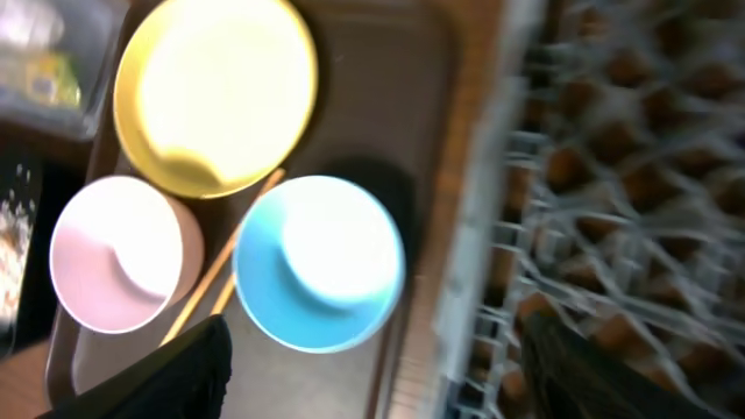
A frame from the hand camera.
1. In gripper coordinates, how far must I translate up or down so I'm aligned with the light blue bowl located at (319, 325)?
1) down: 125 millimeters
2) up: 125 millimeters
1
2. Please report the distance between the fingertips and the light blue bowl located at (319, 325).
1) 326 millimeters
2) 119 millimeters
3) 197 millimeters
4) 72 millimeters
3
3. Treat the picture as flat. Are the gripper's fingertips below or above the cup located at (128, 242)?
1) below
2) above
1
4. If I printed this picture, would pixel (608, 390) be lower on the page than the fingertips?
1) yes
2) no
1
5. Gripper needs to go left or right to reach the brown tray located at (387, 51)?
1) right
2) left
1
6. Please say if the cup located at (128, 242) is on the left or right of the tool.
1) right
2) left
2
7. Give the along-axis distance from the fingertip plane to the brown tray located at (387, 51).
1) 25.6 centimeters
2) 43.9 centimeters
1
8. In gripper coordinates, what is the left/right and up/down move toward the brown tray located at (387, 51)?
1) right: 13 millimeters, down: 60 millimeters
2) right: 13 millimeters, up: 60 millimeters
2
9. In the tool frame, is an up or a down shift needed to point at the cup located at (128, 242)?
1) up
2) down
2
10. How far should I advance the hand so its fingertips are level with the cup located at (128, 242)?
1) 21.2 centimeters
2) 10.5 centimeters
1
